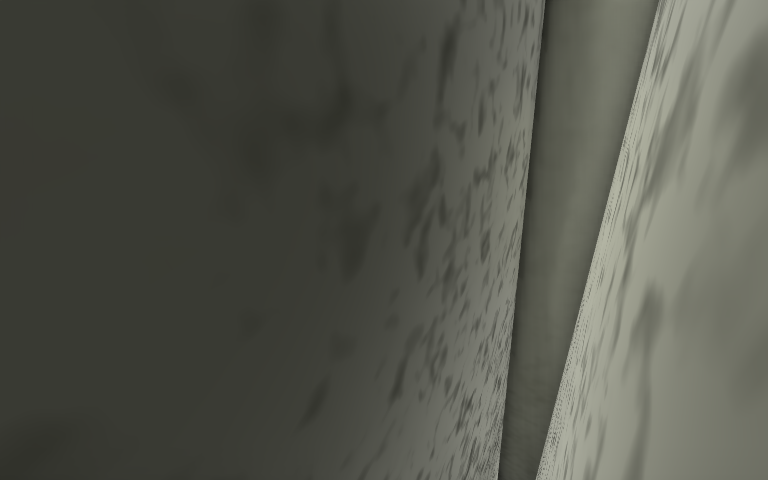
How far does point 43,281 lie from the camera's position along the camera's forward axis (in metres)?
0.06

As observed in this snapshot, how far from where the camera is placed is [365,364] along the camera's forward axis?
0.561ft

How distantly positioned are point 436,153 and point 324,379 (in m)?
0.13

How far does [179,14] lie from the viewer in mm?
71

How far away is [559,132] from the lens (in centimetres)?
42.6

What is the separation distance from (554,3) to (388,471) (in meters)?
0.46

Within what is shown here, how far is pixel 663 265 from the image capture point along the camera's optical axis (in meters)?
0.09

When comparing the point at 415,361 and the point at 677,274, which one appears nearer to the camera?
the point at 677,274

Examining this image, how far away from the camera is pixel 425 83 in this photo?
0.553ft

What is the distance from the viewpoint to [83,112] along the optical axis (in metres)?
0.06

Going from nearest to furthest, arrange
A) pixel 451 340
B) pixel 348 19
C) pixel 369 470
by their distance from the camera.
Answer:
pixel 348 19 < pixel 369 470 < pixel 451 340

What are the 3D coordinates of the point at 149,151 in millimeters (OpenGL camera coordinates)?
(-49, 18, -71)

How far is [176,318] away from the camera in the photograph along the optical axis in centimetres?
8.3

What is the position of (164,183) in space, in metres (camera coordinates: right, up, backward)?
(-0.048, 0.012, -0.075)

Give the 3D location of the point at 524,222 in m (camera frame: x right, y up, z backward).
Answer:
(0.215, 0.027, -0.521)

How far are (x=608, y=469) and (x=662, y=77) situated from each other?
186 mm

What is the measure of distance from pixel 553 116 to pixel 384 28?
36.2cm

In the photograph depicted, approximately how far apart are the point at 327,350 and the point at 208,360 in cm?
5.5

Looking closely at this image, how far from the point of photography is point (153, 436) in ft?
0.27

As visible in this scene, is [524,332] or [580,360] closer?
[580,360]

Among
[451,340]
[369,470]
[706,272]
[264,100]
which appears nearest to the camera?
[706,272]

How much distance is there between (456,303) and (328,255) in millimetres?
189
